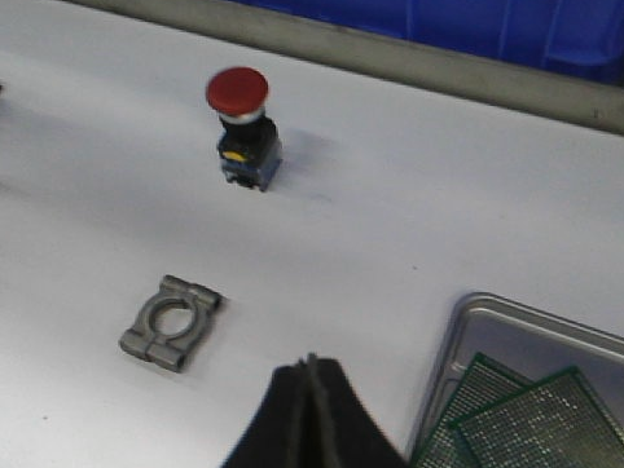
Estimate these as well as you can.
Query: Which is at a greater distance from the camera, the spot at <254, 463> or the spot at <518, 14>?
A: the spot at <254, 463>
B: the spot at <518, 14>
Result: B: the spot at <518, 14>
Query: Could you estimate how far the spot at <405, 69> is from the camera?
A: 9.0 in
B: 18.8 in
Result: B: 18.8 in
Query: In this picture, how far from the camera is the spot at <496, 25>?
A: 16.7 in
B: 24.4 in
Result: A: 16.7 in
